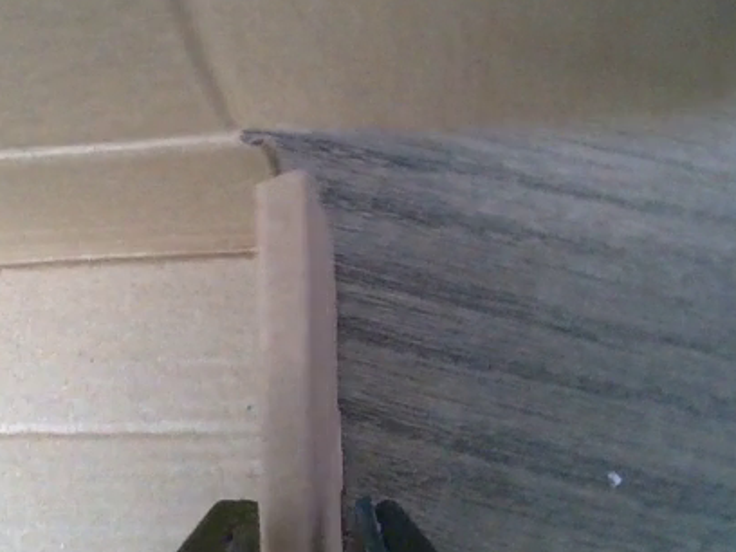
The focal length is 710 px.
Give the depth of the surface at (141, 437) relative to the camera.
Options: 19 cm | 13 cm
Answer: 13 cm
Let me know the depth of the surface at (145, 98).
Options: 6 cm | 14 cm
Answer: 14 cm
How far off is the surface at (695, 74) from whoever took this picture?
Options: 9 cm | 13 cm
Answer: 13 cm
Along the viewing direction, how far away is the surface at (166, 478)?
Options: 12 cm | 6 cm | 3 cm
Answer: 12 cm
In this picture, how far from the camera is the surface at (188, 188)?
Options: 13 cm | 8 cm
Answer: 13 cm
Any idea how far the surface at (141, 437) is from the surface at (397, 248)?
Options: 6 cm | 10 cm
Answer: 6 cm
